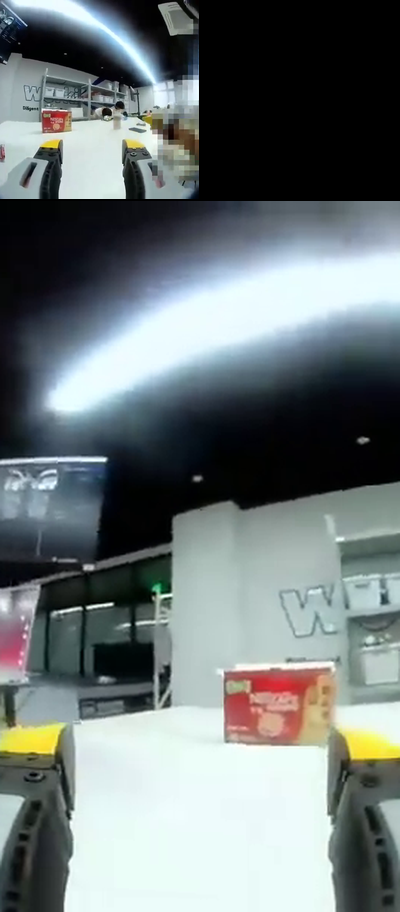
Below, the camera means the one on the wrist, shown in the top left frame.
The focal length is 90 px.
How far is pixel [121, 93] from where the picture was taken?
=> about 433 cm
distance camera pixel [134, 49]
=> about 218 cm
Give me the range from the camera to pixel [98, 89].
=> about 355 cm
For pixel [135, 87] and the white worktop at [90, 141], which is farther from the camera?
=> pixel [135, 87]
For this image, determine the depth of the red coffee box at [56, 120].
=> about 58 cm
